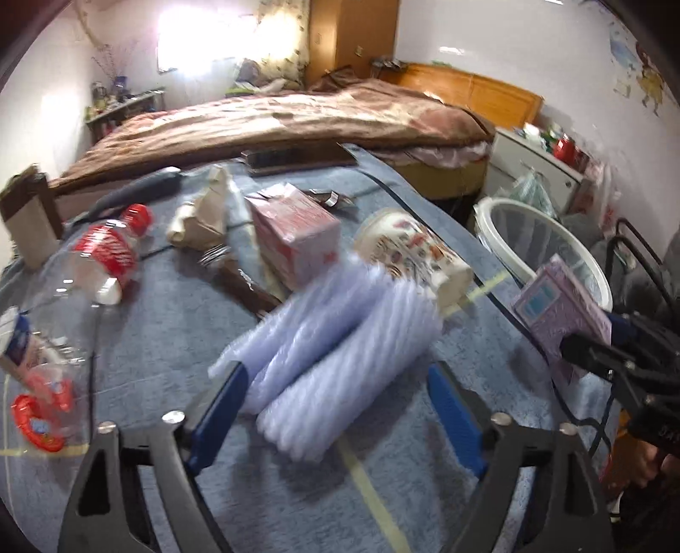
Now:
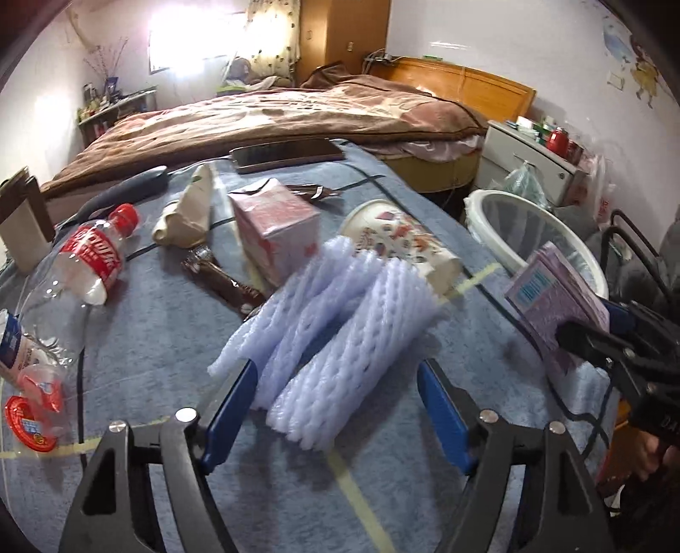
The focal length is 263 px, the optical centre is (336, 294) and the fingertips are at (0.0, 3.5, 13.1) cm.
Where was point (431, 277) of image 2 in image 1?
[445, 286]
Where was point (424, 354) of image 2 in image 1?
[437, 360]
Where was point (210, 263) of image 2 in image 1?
[226, 266]
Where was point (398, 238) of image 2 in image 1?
[414, 247]
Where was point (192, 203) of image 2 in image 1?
[208, 207]
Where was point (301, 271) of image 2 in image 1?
[319, 278]
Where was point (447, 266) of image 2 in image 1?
[460, 275]
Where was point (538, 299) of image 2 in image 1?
[544, 312]
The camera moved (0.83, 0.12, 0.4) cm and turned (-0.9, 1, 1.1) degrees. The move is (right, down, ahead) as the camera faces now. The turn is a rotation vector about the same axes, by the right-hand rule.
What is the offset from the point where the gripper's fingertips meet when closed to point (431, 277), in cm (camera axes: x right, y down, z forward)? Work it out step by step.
In image 1: (445, 286)
Lens distortion: small
With the camera's turn undone = (445, 286) rotated by (0.9, -1, -1.1) degrees = (440, 280)
Parallax in x = 440 - 431 = 9 px, too small to triangulate
Estimated depth ≈ 16.3 cm
Right of the camera ≈ 6.2 cm
Down from the camera ≈ -1.1 cm
From the fingertips = (right, down, depth) - fingertips = (6.2, -1.1, 16.3) - (0.0, 3.5, 13.1) = (6.2, -4.6, 3.2) cm
Between the fingers? no
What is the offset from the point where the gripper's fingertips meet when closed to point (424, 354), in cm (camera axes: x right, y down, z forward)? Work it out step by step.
In image 1: (437, 360)
Lens distortion: small
With the camera's turn undone = (437, 360) rotated by (0.9, -1, -1.1) degrees = (433, 353)
Parallax in x = 433 - 424 = 9 px, too small to triangulate
Estimated depth ≈ 15.1 cm
Right of the camera ≈ 5.4 cm
Down from the camera ≈ 3.6 cm
From the fingertips = (right, down, depth) - fingertips = (5.4, 3.6, 15.1) - (0.0, 3.5, 13.1) = (5.4, 0.1, 2.0) cm
Between the fingers? no
